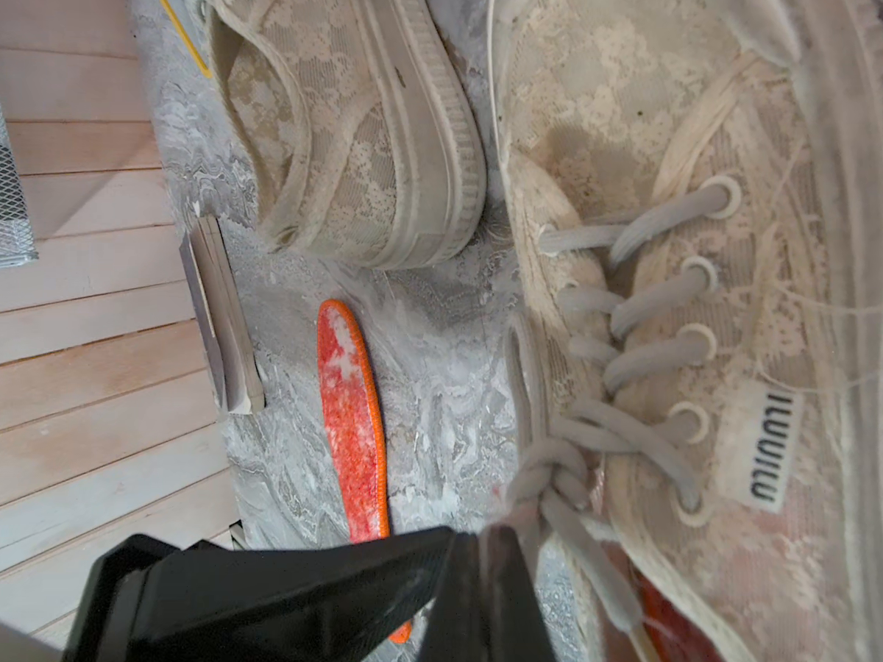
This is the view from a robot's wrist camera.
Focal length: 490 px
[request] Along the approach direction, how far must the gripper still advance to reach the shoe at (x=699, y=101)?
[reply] That'd be 5.4 cm.
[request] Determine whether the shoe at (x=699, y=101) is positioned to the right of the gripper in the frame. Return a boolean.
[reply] true
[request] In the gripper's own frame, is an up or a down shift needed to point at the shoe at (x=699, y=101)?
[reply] Go up.
